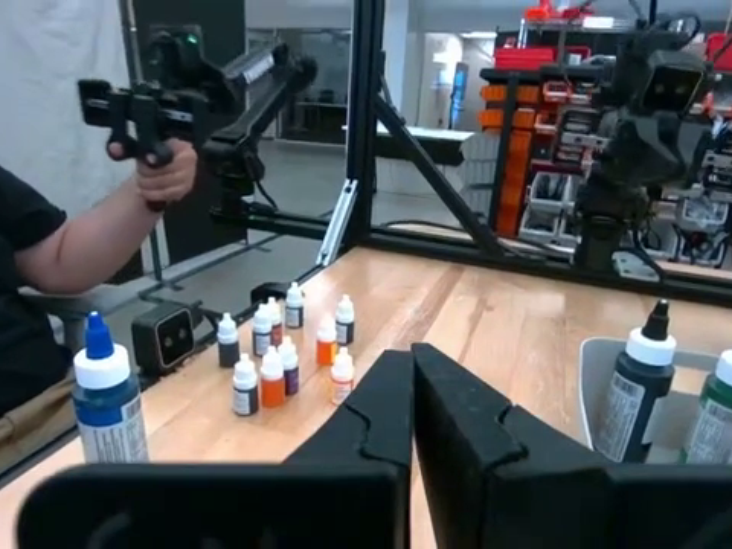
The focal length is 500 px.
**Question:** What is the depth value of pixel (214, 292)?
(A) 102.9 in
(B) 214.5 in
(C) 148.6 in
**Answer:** (A) 102.9 in

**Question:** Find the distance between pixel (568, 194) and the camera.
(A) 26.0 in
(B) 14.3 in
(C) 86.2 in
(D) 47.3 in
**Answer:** (C) 86.2 in

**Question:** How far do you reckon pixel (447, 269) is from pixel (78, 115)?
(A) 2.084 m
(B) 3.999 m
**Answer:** (A) 2.084 m

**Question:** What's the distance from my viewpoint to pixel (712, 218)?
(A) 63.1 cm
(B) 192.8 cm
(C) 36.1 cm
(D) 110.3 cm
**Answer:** (B) 192.8 cm

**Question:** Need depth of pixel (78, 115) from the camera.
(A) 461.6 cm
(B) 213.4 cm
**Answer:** (B) 213.4 cm

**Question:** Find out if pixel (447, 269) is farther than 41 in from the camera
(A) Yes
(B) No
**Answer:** (B) No

